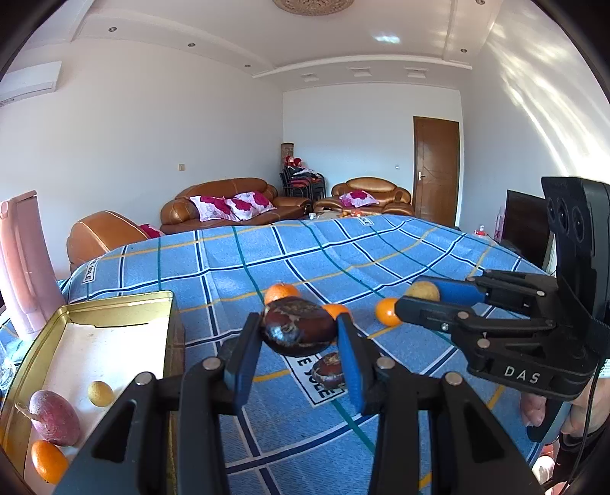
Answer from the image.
The scene depth at the blue checked tablecloth seen at (343, 251) is 0.46 meters.
In the depth comparison of the dark brown fruit seen at (299, 327) and the gold tin seen at (114, 308), the closer one is the dark brown fruit.
The door seen at (437, 169) appears at a camera distance of 3.45 meters.
distance from the dark brown fruit seen at (299, 327) to the door seen at (437, 169) is roughly 4.52 meters
In terms of distance to the camera, between the point at (341, 210) and the point at (340, 331) the larger belongs to the point at (341, 210).
From the lens, the point at (310, 168) is about 4.34 meters away.
As the crow flies, the blue checked tablecloth seen at (343, 251) to the gold tin seen at (114, 308) is 0.41 meters.
